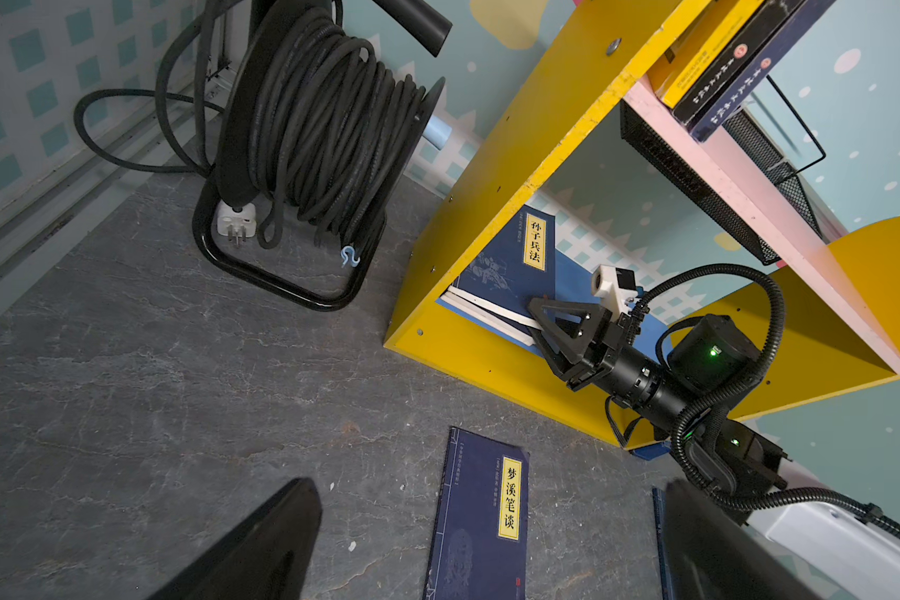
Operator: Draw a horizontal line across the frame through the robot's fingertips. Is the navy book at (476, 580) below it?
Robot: Yep.
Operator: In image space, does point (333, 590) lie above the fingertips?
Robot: Nope.
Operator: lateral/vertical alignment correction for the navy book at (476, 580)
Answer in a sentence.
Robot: Shift it 0.012 m to the left and 0.372 m down.
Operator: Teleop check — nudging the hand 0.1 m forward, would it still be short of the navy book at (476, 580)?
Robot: yep
